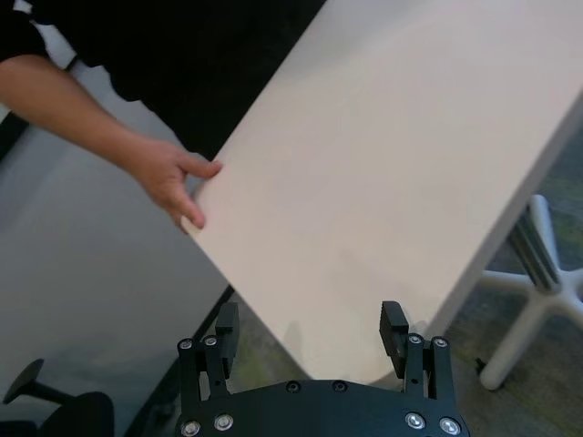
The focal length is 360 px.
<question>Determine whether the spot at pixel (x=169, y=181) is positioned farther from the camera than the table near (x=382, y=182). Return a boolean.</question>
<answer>true</answer>
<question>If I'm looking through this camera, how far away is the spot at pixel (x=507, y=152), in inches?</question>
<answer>7.5 inches</answer>
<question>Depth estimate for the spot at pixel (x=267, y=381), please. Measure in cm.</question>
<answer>124.4 centimetres</answer>
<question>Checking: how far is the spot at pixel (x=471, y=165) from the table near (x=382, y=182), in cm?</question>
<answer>5.6 centimetres</answer>
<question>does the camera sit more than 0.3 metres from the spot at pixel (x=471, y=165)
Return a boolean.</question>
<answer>false</answer>
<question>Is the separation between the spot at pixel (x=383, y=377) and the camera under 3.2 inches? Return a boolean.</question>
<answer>false</answer>
